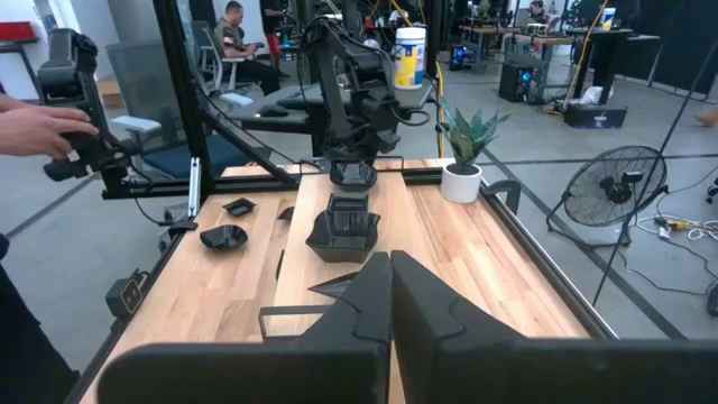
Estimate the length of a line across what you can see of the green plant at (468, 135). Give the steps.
Physical size ≈ 12.8 cm
Edges: (461, 167), (473, 114)
Size in the image = √((473 - 461)² + (167 - 114)²) = 54 px
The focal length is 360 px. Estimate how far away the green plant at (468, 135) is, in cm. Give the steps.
Depth = focal length · physical size / size in the image = 360 · 12.8 / 54 = 85.3 cm
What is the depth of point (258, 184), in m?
0.983
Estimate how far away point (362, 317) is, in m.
0.066
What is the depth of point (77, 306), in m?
1.733
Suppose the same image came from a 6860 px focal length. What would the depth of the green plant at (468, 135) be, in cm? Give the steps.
Depth = focal length · physical size / size in the image = 6860 · 12.8 / 54 = 1626.1 cm
